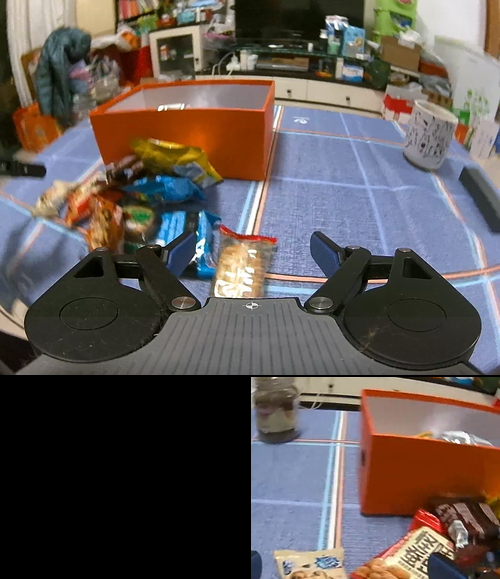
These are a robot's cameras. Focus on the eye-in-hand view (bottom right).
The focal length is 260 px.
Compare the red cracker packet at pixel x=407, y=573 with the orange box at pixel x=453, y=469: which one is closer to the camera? red cracker packet
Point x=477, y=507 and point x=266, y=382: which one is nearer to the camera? point x=477, y=507
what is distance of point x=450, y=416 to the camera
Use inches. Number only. 16
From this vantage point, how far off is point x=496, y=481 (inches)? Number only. 11
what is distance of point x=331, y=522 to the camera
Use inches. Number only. 11
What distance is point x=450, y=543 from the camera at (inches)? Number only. 9
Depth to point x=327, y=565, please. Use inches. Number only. 9
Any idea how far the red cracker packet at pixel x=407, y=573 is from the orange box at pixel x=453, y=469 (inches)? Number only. 5
